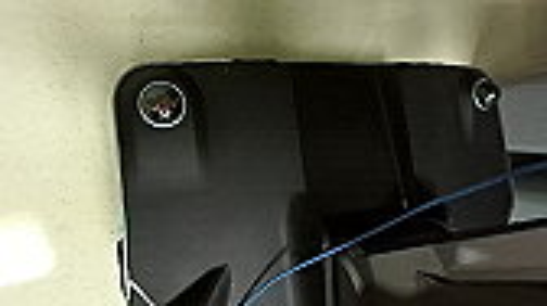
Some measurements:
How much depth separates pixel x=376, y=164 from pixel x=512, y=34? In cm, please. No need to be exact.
52
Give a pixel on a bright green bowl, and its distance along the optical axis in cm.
can't see any bright green bowl
